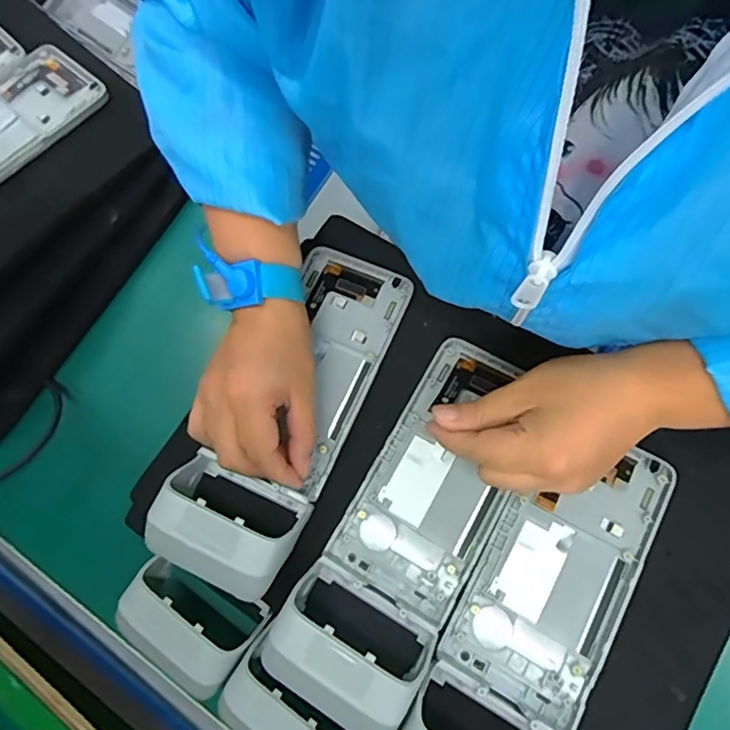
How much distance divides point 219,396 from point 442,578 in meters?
0.168

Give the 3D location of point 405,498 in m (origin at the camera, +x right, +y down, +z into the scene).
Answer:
(0.025, 0.083, 0.335)

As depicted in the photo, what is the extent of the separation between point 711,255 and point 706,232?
1.0 centimetres

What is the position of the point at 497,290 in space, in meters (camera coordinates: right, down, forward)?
(0.056, -0.031, 0.228)

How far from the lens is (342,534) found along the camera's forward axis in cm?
33.2

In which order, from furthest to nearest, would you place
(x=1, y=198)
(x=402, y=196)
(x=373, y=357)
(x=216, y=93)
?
(x=1, y=198)
(x=373, y=357)
(x=216, y=93)
(x=402, y=196)

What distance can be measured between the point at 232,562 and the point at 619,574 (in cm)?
21.9

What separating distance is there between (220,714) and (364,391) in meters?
0.210

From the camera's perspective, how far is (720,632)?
301 millimetres

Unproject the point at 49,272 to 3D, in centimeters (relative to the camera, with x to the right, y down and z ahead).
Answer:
(-23.7, -7.0, 40.6)

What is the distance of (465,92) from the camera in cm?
19.0

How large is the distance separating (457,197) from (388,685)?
0.765 ft

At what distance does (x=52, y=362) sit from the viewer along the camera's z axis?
1.416 ft

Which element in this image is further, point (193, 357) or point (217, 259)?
point (193, 357)

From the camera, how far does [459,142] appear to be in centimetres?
20.4

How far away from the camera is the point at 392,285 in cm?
37.6

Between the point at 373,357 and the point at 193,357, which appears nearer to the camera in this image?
the point at 373,357

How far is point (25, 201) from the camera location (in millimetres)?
410

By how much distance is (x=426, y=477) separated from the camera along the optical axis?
0.338 meters

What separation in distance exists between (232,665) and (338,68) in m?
0.321

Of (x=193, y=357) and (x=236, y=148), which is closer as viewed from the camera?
(x=236, y=148)

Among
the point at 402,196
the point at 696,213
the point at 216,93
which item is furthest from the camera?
the point at 216,93

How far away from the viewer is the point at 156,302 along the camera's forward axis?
1.483 ft
